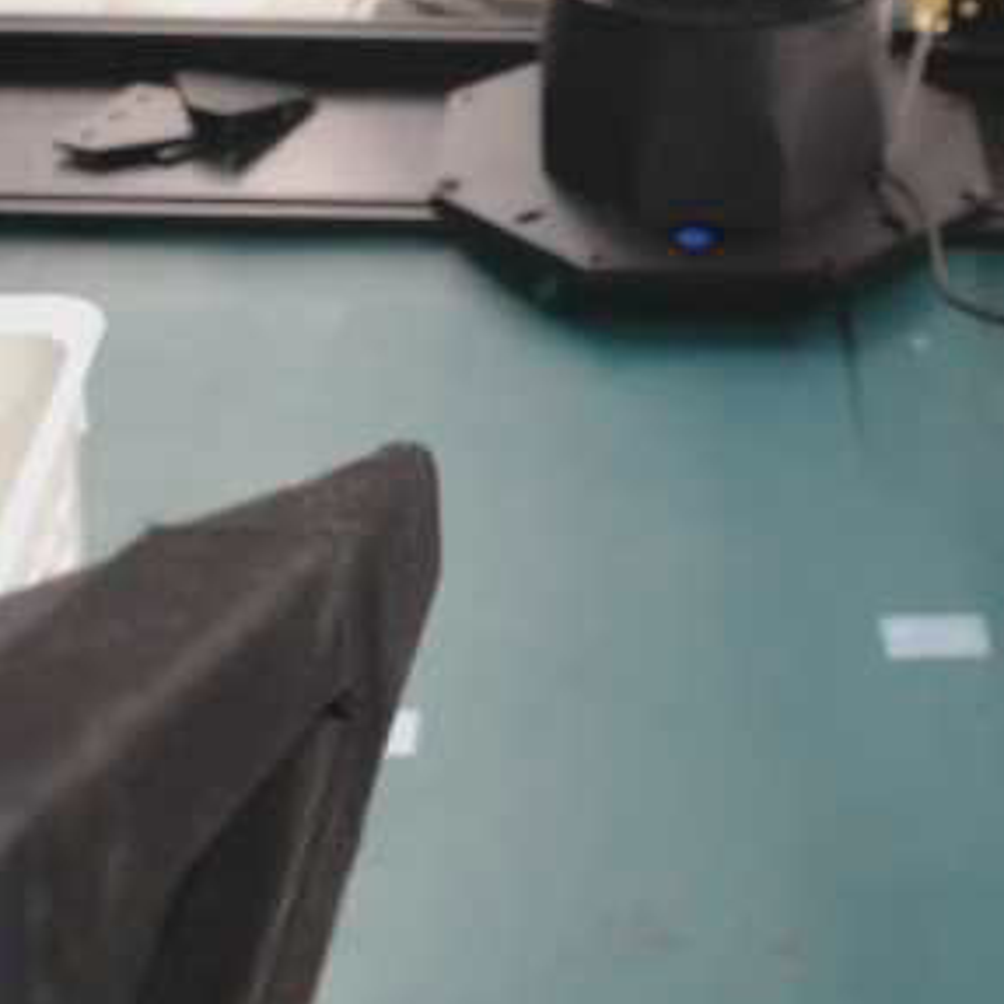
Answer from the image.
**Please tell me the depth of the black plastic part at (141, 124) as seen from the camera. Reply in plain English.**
It's roughly 94.2 cm from the lens.

